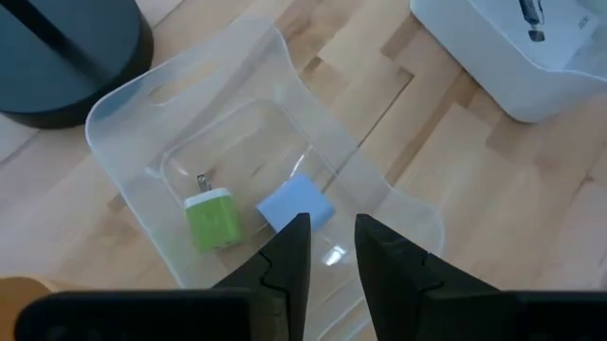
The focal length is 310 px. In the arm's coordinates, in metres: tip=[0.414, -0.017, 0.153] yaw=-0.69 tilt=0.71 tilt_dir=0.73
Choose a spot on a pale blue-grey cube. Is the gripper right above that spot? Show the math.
Pale blue-grey cube: pixel (296, 203)
Going straight down, the gripper lands at: (298, 259)
Offset right in the image ≈ -0.005 m
Offset up in the image ≈ 0.037 m
Image right, in the arm's axes = (cos(yaw), sin(yaw)) = (cos(-0.69), sin(-0.69)) = (0.771, -0.637)
Image up, in the arm's axes = (-sin(yaw), cos(yaw)) = (0.637, 0.771)
Move = offset right · image right + offset up · image up = -0.005 · (0.771, -0.637) + 0.037 · (0.637, 0.771) = (0.020, 0.032) m
Goal = tip + move = (0.414, -0.017) + (0.020, 0.032) = (0.434, 0.015) m
Distance to move = √(0.020² + 0.032²) = 0.038 m
Lined up (within 0.02 m)? 0.038 ≥ 0.02, so no
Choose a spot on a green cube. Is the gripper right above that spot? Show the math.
Green cube: pixel (213, 220)
Going straight down, the gripper lands at: (298, 259)
Offset right in the image ≈ -0.062 m
Offset up in the image ≈ 0.023 m
Image right, in the arm's axes = (cos(yaw), sin(yaw)) = (cos(-0.69), sin(-0.69)) = (0.771, -0.637)
Image up, in the arm's axes = (-sin(yaw), cos(yaw)) = (0.637, 0.771)
Move = offset right · image right + offset up · image up = -0.062 · (0.771, -0.637) + 0.023 · (0.637, 0.771) = (-0.033, 0.057) m
Goal = tip + move = (0.414, -0.017) + (-0.033, 0.057) = (0.381, 0.040) m
Distance to move = √((-0.033)² + 0.057²) = 0.066 m
Lined up (within 0.02 m)? 0.066 ≥ 0.02, so no
